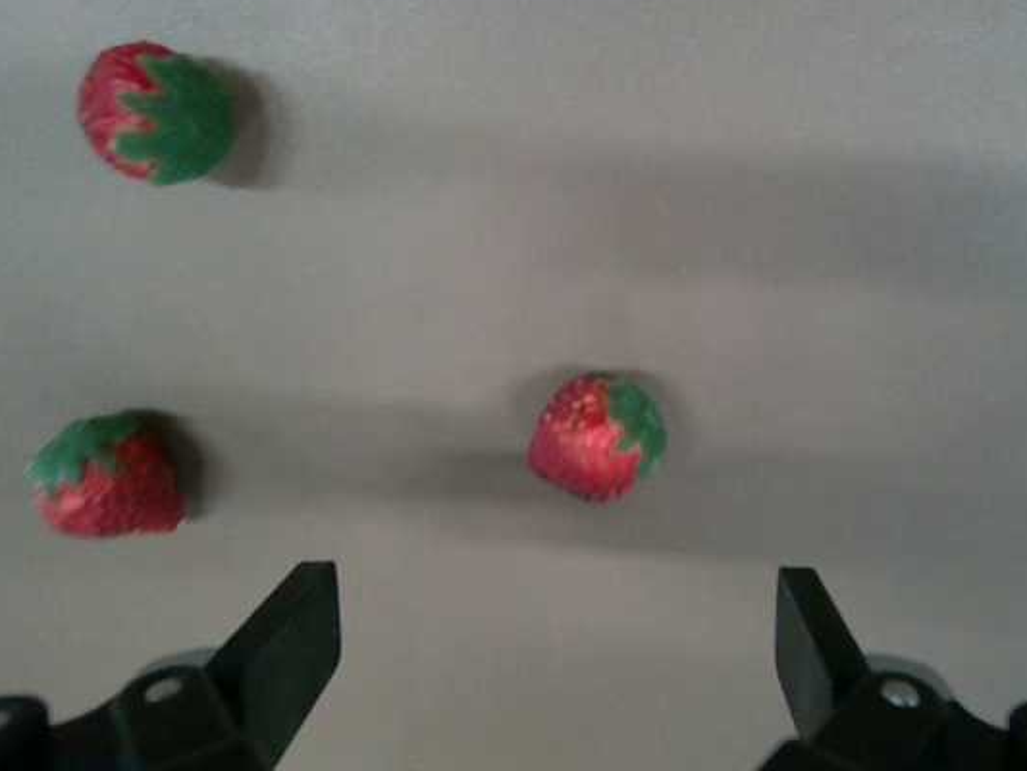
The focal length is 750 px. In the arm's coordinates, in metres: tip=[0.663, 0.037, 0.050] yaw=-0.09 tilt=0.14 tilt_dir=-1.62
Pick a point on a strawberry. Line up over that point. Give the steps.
Strawberry: at (598, 438)
Going straight down, the gripper lands at: (570, 503)
Offset right in the image ~ 0.007 m
Offset up in the image ~ 0.020 m
Image right, in the arm's axes = (cos(yaw), sin(yaw)) = (cos(-0.09), sin(-0.09)) = (0.996, -0.090)
Image up, in the arm's axes = (-sin(yaw), cos(yaw)) = (0.090, 0.996)
Move = offset right * image right + offset up * image up = 0.007 * (0.996, -0.090) + 0.020 * (0.090, 0.996) = (0.009, 0.019) m
Goal = tip + move = (0.663, 0.037) + (0.009, 0.019) = (0.672, 0.056) m
Length of the move = sqrt(0.009**2 + 0.019**2) = 0.021 m
Already lined up (within 0.02 m)? 0.021 >= 0.02, so no
